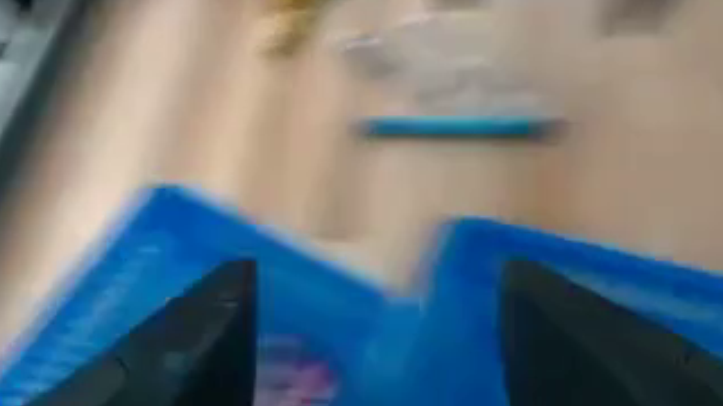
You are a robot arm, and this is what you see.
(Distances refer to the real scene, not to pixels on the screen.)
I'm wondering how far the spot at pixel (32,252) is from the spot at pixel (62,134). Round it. 7 cm.
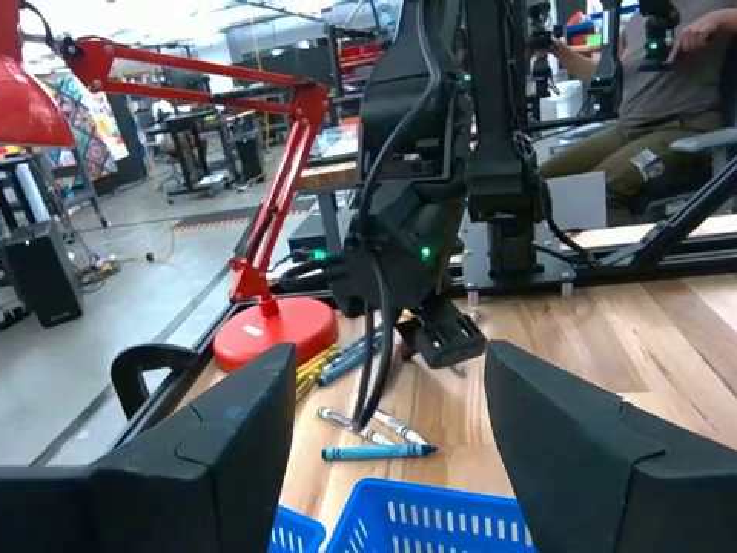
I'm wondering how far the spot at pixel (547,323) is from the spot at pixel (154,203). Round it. 578 cm.
